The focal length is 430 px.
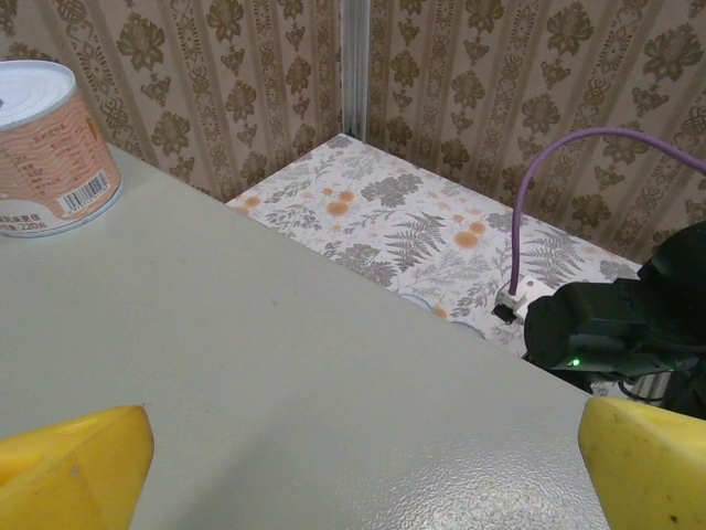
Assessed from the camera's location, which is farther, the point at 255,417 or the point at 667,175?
the point at 667,175

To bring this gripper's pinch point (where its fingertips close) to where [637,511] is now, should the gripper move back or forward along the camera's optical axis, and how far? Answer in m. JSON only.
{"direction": "back", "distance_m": 0.017}

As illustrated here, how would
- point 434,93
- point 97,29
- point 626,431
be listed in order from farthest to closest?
point 434,93 → point 97,29 → point 626,431

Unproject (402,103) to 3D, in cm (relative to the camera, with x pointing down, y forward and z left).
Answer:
(-34.3, 90.5, -9.6)

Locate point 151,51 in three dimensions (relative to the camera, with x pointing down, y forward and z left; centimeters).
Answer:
(-29.5, 58.7, 28.3)

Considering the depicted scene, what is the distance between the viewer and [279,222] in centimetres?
77.0

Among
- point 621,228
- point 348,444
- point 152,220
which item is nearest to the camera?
point 348,444

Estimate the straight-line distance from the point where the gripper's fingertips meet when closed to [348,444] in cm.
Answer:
7.0

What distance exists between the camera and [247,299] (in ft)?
0.66

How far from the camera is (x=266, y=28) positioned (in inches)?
28.20

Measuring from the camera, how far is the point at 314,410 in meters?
0.17

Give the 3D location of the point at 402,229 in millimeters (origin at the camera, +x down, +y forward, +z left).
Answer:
(-65, 762, -80)

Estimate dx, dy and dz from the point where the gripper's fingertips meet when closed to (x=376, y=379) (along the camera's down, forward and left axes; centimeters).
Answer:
(1.2, 8.1, -0.6)

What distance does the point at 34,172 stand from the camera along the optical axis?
0.683ft

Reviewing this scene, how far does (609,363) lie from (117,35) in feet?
2.16

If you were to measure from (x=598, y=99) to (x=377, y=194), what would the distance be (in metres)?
0.39

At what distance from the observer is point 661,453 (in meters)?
0.07

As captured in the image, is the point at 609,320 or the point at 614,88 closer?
the point at 609,320

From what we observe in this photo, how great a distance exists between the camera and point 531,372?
0.18m

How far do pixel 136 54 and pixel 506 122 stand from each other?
23.85 inches

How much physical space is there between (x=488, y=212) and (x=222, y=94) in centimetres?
51.0

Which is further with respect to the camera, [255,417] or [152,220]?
[152,220]

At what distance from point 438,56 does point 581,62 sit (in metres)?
0.25

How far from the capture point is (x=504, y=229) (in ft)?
2.51

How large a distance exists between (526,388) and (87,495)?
0.15 meters

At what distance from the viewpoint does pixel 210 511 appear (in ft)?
0.46

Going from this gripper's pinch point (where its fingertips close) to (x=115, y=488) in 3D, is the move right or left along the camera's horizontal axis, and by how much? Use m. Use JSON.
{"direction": "left", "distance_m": 0.048}
